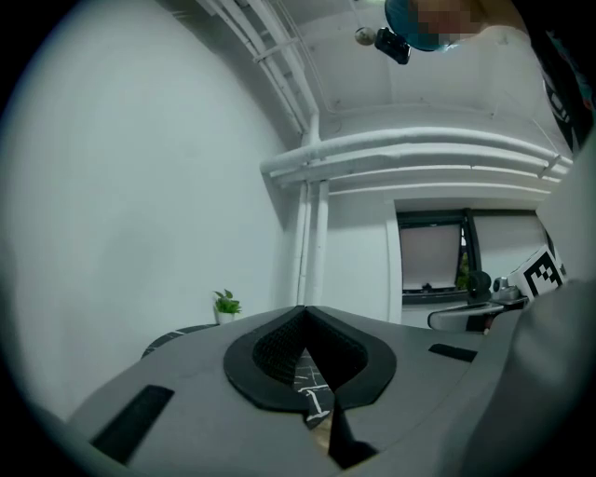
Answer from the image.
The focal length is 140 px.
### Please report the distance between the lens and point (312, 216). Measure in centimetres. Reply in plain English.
Measured from the camera, point (312, 216) is 125 centimetres away.

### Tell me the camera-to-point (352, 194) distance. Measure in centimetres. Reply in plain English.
In camera coordinates, point (352, 194) has a depth of 130 centimetres.

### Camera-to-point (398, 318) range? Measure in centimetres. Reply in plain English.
The range from the camera to point (398, 318) is 87 centimetres.

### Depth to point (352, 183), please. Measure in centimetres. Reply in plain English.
Measured from the camera, point (352, 183) is 130 centimetres away.

